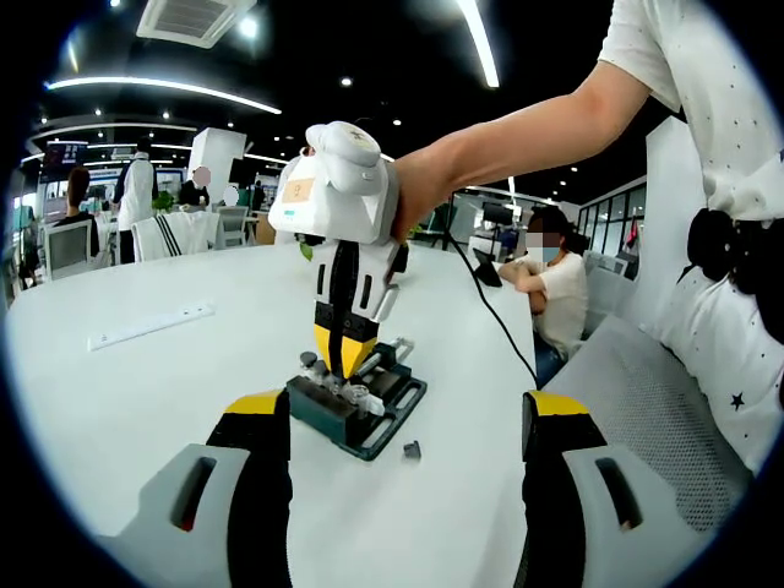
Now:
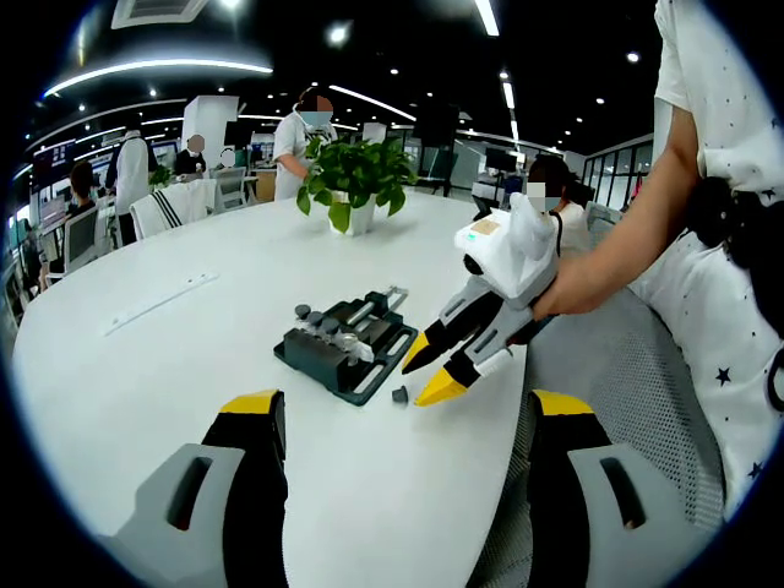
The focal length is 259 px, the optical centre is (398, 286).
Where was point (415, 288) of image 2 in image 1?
[422, 340]
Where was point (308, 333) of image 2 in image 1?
[313, 382]
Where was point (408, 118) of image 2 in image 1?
hidden
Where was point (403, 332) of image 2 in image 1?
[412, 385]
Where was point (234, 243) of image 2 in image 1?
[234, 280]
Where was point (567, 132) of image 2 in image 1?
[562, 183]
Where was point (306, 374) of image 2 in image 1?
[311, 425]
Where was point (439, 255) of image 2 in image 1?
[444, 308]
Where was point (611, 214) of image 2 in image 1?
[606, 262]
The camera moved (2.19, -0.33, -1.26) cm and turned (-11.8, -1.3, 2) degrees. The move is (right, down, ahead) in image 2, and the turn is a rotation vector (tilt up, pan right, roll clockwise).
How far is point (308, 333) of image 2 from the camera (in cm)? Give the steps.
Same point in image 1: (313, 382)
Lens distortion: too large to triangulate
Estimated depth ~ 27.3 cm
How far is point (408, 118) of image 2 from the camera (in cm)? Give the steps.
Same point in image 1: hidden, so can't triangulate
Estimated depth ~ 500.5 cm
